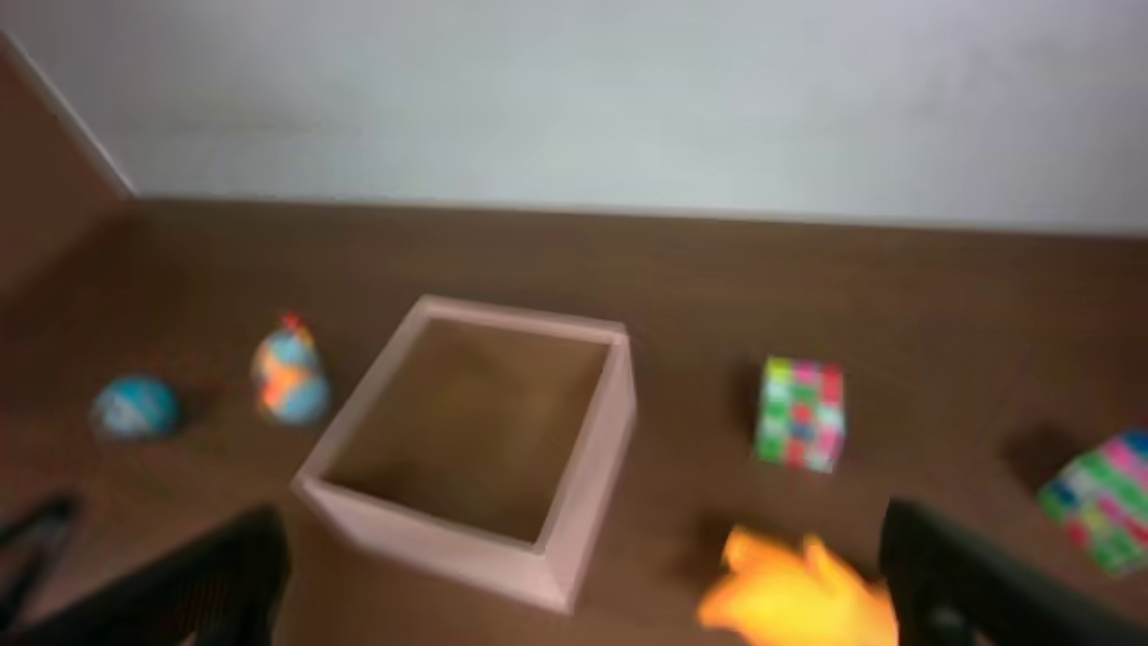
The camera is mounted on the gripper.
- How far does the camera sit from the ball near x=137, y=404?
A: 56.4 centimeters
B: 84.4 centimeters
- A
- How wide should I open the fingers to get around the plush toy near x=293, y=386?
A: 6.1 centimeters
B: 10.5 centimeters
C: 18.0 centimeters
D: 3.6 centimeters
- A
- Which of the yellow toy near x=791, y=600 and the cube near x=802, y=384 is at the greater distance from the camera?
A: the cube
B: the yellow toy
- A
